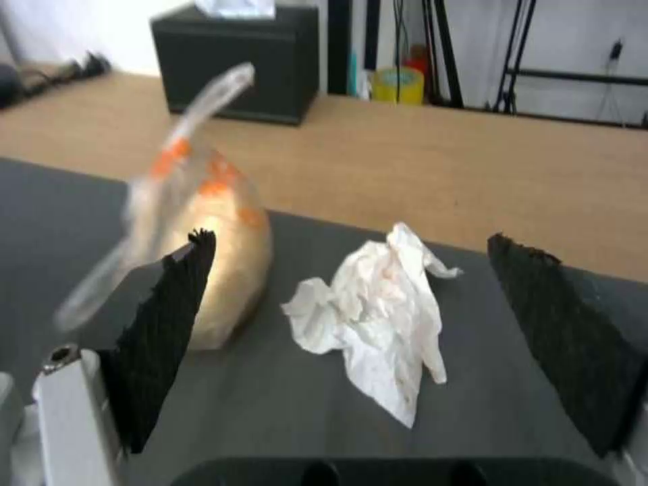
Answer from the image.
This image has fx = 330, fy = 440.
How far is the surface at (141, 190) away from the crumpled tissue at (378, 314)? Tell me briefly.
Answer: My estimate is 16.3cm.
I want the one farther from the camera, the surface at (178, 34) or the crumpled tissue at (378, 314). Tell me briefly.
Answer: My answer is the surface at (178, 34).
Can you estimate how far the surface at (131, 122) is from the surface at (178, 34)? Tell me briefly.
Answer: Roughly 12.0cm in a straight line.
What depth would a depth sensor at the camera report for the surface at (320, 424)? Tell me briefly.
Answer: Maybe 18.2cm.
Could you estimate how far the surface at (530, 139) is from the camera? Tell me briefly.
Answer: About 43.1cm from the camera.
